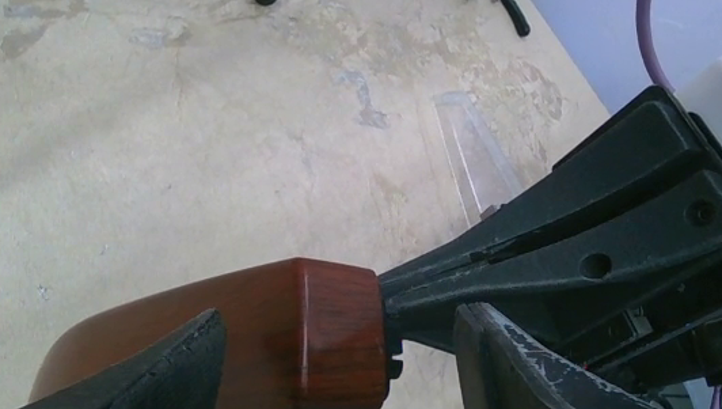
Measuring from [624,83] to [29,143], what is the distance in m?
0.638

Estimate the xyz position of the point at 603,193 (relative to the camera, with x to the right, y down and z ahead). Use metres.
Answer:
(0.075, -0.003, 0.177)

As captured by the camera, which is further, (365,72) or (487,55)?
(487,55)

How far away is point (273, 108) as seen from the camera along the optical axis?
423 millimetres

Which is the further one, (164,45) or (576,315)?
(164,45)

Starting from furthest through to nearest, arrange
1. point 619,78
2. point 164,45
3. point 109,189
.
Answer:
point 619,78, point 164,45, point 109,189

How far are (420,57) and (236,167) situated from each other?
23.4 cm

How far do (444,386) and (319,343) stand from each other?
28.5 centimetres

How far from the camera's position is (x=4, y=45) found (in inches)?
13.32

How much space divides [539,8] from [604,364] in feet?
2.083

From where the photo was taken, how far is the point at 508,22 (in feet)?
2.151

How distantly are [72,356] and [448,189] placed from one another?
1.095 ft

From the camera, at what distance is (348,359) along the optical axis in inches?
5.61

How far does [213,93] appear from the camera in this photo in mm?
402

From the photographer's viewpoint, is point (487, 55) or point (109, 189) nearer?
point (109, 189)

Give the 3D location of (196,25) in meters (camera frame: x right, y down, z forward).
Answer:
(-0.116, -0.126, 0.418)

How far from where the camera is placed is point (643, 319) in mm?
192

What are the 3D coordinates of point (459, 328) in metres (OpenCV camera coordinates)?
(0.025, 0.032, 0.149)

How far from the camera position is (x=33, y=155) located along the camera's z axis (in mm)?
321

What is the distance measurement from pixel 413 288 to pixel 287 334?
0.045 meters

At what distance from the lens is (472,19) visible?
0.619 meters

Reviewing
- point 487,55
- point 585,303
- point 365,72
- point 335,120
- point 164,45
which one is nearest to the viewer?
point 585,303

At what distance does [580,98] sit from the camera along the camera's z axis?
0.672 meters
